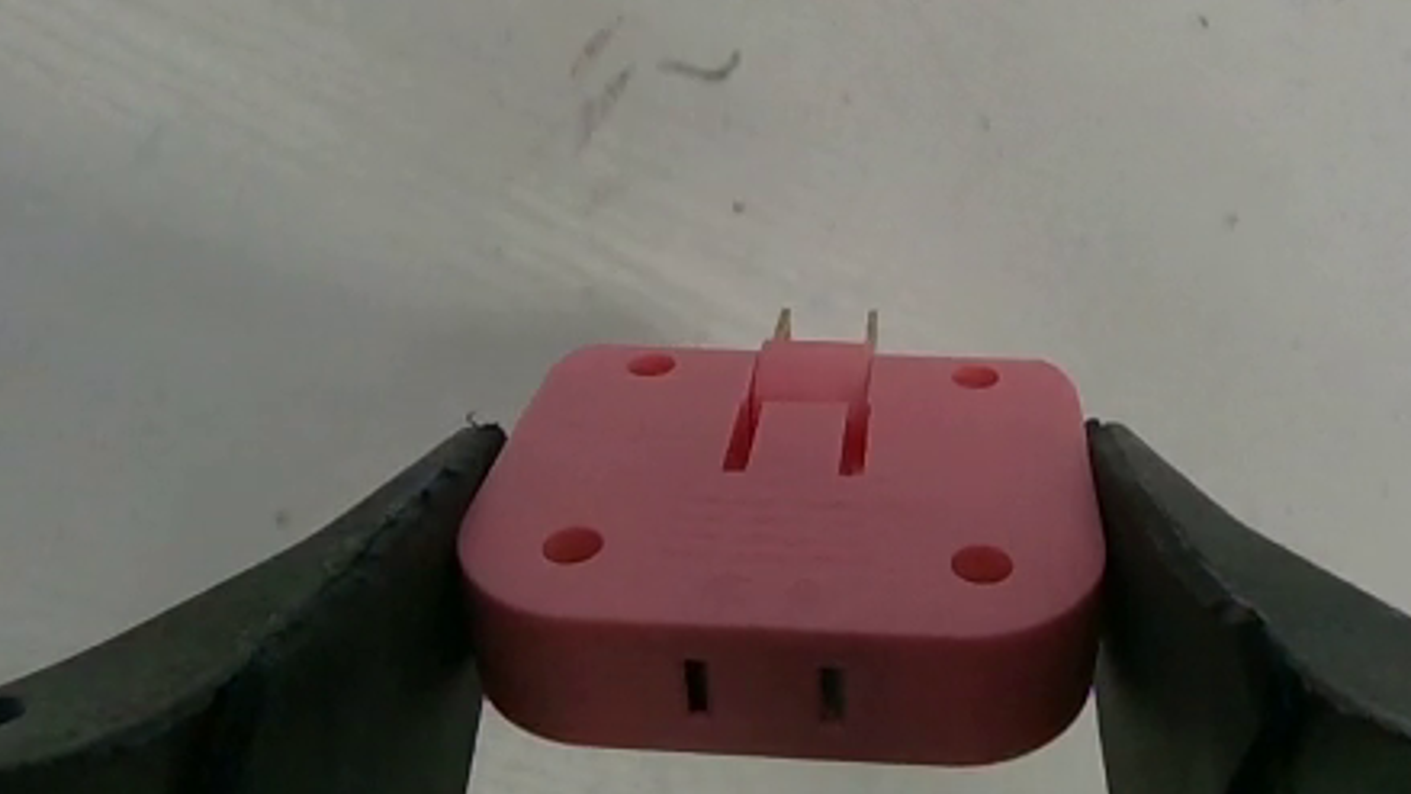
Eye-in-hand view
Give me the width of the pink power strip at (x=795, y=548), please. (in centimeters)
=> 6.2 cm.
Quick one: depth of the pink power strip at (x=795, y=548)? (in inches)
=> 4.6 in.
